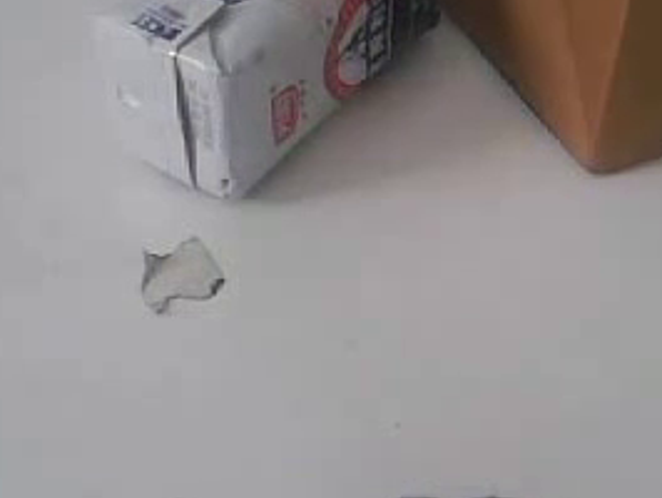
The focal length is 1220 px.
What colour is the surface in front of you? White or light grey
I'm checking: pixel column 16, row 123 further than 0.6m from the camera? No
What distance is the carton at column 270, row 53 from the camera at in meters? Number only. 0.310
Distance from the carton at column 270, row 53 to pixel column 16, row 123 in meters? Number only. 0.088
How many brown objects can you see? There is one brown object in view.
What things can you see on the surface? I can see a printed carton, a small torn scrap and part of a box-like or bag-like object.
